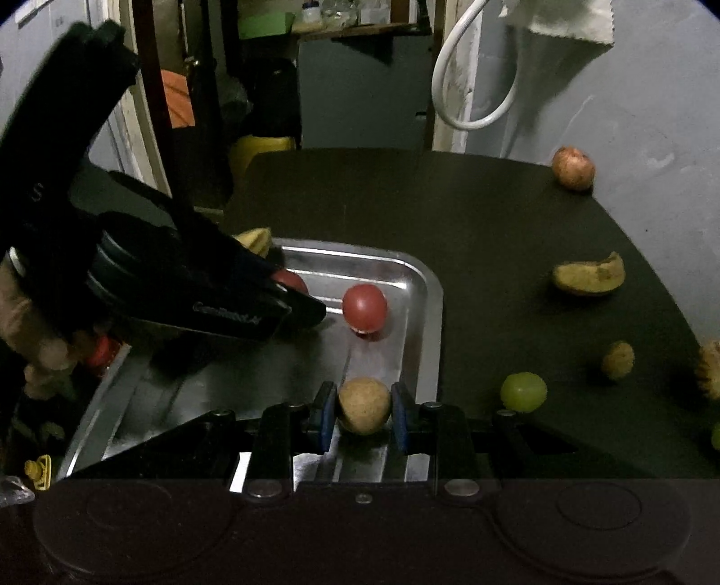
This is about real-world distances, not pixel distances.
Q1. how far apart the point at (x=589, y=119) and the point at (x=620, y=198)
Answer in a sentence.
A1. distance from the point at (x=589, y=119) to the point at (x=620, y=198) is roughly 13.7 centimetres

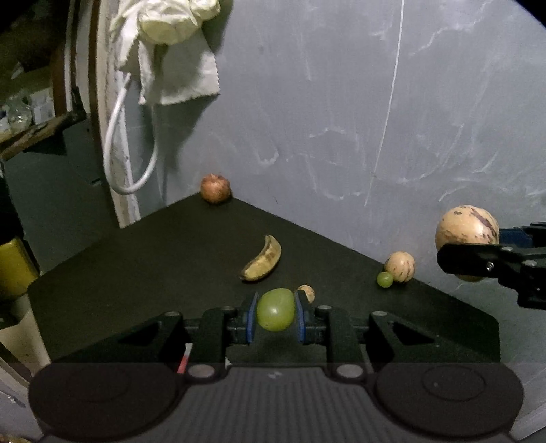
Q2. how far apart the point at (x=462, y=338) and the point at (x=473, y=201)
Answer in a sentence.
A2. distance from the point at (x=462, y=338) to the point at (x=473, y=201) is roughly 21.2 centimetres

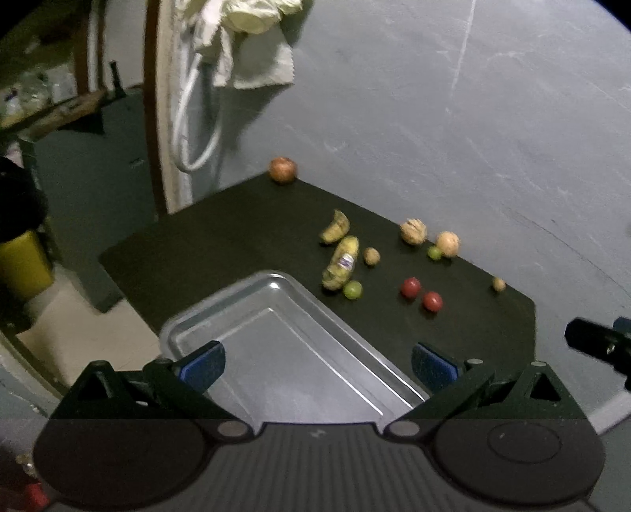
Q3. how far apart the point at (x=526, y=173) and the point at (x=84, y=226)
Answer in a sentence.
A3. distance from the point at (x=526, y=173) to the point at (x=84, y=226) is roughly 135.9 centimetres

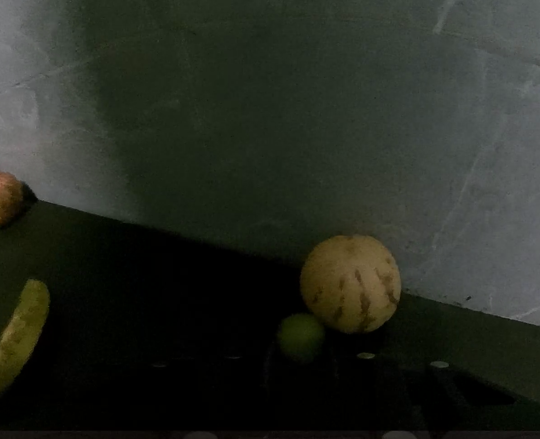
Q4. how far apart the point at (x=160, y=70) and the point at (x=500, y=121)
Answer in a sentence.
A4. distance from the point at (x=160, y=70) to the point at (x=500, y=121) is roughly 16.8 centimetres

